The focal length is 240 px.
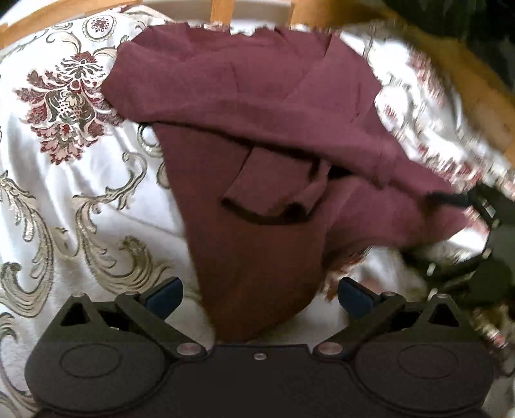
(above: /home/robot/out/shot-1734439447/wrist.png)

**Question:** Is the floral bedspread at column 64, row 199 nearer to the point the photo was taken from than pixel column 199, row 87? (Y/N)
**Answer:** Y

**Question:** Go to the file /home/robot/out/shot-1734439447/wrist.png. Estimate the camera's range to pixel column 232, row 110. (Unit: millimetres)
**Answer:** 241

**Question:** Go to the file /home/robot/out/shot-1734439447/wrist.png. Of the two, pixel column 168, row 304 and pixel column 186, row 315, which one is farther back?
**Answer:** pixel column 186, row 315

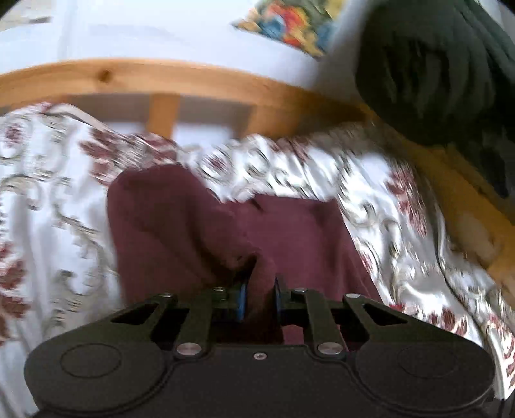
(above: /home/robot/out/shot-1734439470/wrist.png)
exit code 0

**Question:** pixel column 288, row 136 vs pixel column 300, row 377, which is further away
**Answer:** pixel column 288, row 136

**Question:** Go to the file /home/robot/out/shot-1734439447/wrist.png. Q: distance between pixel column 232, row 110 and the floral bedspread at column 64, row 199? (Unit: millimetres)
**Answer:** 194

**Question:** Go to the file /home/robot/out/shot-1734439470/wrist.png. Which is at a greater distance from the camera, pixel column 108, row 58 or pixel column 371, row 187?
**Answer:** pixel column 371, row 187

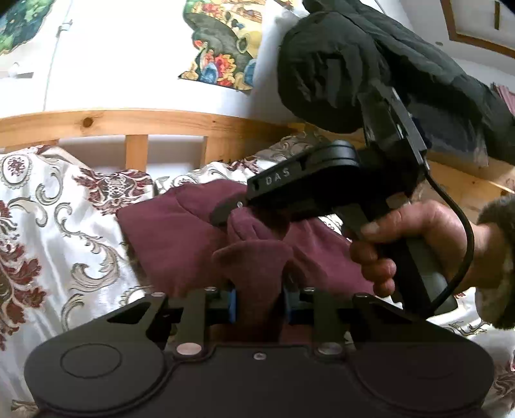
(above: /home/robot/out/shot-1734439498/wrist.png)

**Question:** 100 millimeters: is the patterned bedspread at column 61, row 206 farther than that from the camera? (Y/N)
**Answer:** Y

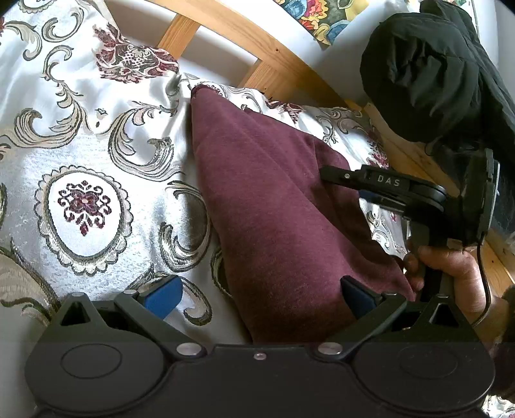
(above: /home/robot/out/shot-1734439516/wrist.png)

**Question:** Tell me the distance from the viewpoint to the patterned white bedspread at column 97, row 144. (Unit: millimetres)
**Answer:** 153

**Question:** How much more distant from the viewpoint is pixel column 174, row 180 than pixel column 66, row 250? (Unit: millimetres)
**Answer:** 82

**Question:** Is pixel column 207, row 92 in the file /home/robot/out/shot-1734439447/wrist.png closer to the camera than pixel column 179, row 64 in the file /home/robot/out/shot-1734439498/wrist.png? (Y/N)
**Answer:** Y

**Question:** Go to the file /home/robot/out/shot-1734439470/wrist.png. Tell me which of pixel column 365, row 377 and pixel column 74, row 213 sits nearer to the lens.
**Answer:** pixel column 365, row 377

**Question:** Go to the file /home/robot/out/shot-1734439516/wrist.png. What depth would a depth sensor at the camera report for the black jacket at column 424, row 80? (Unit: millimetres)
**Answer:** 278

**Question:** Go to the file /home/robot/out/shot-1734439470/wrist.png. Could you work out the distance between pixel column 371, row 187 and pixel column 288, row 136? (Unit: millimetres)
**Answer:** 212

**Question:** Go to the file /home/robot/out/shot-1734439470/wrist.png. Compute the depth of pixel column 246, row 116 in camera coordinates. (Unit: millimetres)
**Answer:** 438

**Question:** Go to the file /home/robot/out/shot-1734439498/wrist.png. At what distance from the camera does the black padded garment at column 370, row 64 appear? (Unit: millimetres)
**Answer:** 377

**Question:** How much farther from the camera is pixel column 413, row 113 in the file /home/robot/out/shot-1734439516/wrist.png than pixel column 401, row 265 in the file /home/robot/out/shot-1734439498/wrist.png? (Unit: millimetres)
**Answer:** 184

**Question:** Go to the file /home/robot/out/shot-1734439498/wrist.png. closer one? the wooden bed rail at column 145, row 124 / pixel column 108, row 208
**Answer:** pixel column 108, row 208

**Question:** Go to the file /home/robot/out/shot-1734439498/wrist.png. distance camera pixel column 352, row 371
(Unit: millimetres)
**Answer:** 48

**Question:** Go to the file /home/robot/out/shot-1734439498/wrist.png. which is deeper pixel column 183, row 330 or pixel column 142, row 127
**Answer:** pixel column 142, row 127

